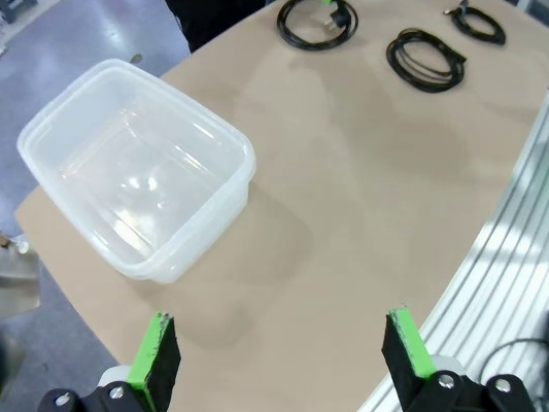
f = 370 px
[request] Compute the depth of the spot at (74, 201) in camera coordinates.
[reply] About 51.3 cm.
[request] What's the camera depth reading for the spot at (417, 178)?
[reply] About 52.8 cm.
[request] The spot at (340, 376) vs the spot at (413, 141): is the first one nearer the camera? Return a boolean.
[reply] True
